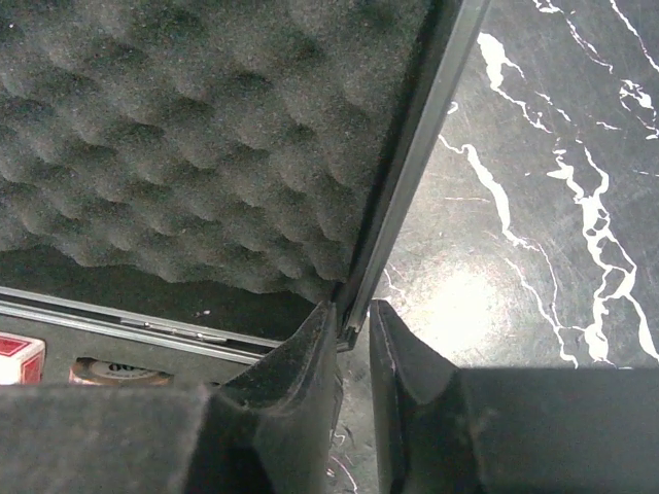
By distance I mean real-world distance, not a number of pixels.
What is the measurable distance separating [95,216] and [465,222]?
6.65 inches

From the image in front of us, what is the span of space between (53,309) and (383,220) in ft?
0.459

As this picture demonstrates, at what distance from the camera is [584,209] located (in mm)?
229

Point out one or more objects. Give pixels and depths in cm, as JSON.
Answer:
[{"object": "lid", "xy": [158, 135], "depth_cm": 13.9}]

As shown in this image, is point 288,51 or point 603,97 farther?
point 603,97

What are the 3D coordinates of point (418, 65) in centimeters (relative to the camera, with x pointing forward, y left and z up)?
(10.0, -2.0, 4.1)

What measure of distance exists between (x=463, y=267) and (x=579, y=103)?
0.105m

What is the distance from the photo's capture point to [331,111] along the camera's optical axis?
116 millimetres

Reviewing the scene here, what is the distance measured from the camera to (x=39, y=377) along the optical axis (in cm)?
18.4

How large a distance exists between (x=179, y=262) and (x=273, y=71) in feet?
0.300

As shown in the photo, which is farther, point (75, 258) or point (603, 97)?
point (603, 97)

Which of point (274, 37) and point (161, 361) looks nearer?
point (274, 37)

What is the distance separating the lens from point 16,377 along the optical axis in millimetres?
171

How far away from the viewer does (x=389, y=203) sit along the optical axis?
0.398 feet

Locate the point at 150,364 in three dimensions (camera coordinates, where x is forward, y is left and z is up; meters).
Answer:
(0.185, 0.072, -0.048)

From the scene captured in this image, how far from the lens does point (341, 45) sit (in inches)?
4.10

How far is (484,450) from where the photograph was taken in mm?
32

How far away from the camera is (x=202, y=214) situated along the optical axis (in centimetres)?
15.8
